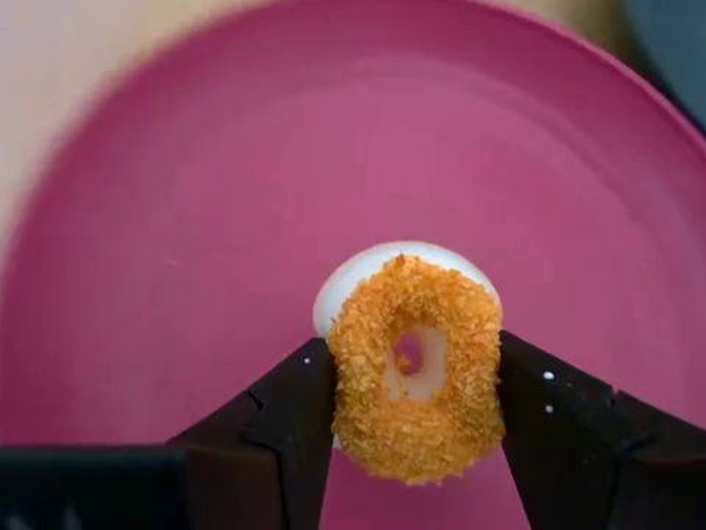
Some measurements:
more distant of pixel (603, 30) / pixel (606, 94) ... Pixel (603, 30).
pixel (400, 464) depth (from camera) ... 9.0 cm.
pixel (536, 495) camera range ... 8.0 cm.
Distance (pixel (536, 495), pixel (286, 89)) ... 12.7 cm.
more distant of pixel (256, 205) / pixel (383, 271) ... Pixel (256, 205).
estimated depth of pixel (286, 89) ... 14.8 cm.
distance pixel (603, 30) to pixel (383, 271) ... 14.9 cm.
